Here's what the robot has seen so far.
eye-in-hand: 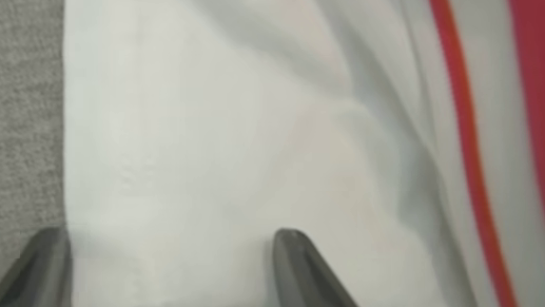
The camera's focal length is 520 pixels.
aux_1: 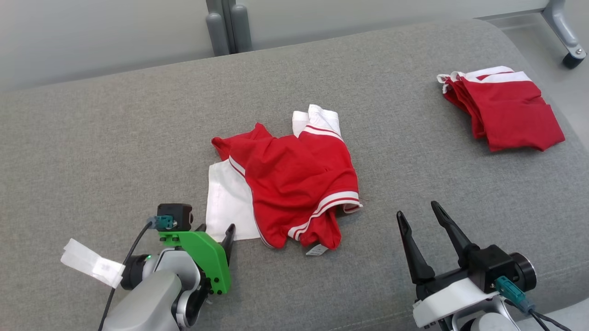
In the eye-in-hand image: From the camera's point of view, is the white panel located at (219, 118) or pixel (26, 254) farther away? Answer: The white panel located at (219, 118).
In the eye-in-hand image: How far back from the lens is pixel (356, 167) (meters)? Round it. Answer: 0.12 metres.
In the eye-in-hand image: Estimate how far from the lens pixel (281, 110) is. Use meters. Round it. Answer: 0.12 metres.
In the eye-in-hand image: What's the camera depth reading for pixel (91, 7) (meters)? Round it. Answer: 0.11 metres.
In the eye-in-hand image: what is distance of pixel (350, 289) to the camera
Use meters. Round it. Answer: 0.11 metres.
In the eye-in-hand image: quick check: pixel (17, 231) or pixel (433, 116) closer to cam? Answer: Pixel (17, 231).
